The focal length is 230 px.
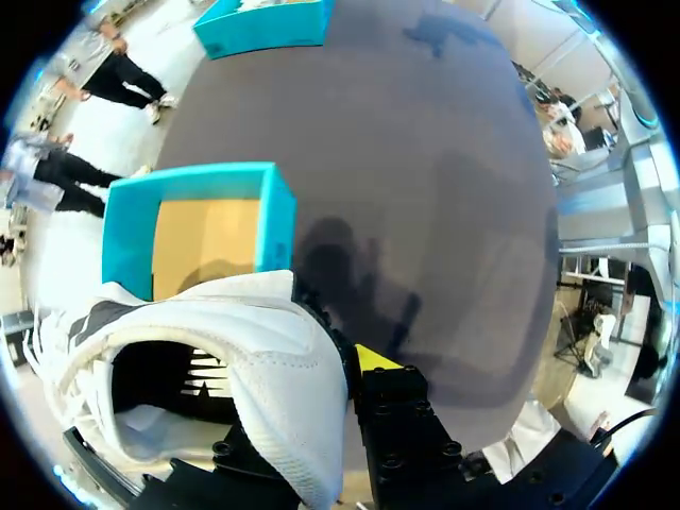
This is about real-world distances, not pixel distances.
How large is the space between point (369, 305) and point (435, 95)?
1.504ft

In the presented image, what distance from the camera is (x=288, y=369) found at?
66mm

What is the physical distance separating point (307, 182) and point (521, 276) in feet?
1.55

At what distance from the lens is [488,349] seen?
1.193 ft

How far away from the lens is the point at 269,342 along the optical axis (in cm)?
7.0

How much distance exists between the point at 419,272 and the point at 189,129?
1.777 feet

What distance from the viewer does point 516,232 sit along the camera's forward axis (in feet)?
1.19

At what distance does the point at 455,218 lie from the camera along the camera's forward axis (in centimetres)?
35.8

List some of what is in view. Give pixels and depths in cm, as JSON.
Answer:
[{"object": "shoe", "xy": [244, 352], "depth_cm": 6.4}]

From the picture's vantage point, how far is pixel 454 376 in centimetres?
36.2

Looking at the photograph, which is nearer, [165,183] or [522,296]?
[165,183]

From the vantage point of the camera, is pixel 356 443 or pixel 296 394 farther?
pixel 356 443

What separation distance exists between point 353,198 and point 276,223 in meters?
0.15

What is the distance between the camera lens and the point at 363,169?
0.35m

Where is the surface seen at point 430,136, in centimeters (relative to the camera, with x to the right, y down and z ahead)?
(17.7, -23.6, 35.5)

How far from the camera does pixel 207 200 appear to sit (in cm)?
33.6

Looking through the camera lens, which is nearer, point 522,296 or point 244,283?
point 244,283

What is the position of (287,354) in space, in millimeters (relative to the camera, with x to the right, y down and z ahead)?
(-17, 31, 69)
